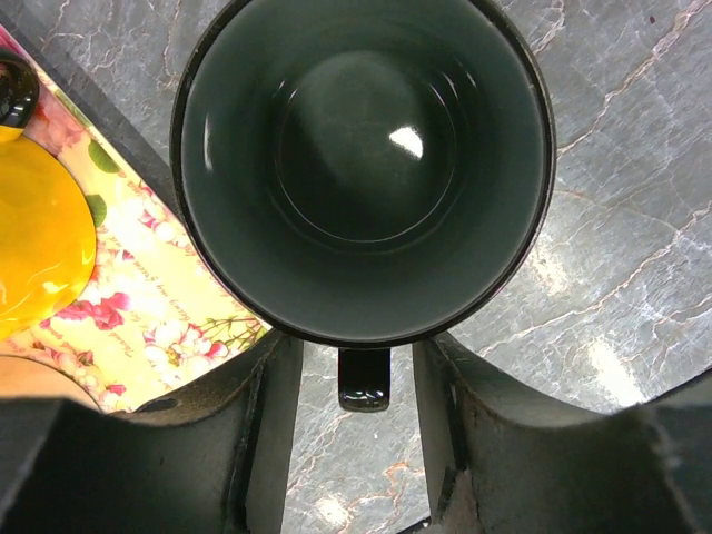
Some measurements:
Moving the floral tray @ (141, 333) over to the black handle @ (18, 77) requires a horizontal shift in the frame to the left.
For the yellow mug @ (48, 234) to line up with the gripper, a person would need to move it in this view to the right.
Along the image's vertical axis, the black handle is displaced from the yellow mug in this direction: up.
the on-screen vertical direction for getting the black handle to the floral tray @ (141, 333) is down
